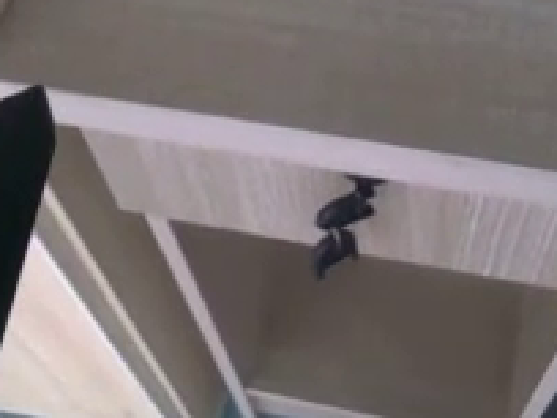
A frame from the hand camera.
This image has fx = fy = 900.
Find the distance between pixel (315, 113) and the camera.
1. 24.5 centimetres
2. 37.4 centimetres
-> 2
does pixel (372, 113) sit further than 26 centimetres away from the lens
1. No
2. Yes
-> 2
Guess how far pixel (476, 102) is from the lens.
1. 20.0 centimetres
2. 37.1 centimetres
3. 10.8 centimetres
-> 2
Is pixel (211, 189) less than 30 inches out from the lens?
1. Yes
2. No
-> 1
